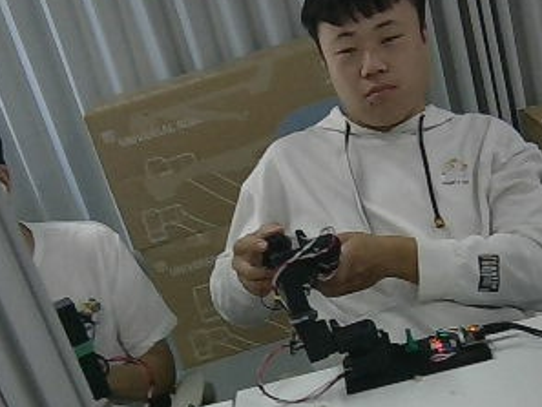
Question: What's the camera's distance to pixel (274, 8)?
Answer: About 3.20 meters

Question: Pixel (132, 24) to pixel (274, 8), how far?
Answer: About 0.52 meters

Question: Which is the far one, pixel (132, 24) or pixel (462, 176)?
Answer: Pixel (132, 24)

